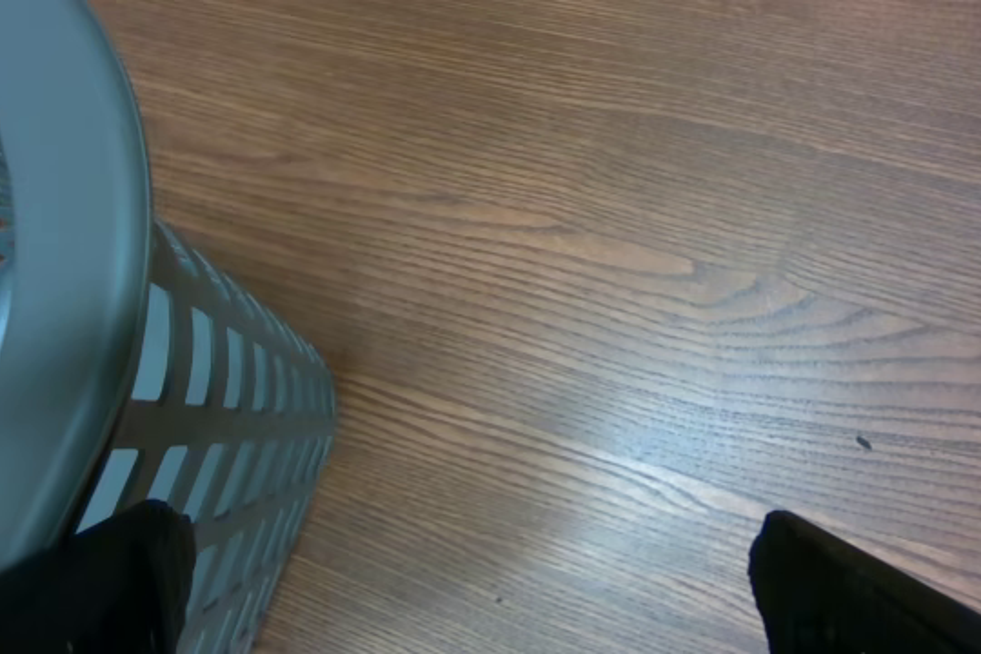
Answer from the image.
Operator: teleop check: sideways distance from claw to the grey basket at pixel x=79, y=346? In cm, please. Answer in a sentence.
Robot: The side offset from the fingertips to the grey basket at pixel x=79, y=346 works out to 5.2 centimeters left.
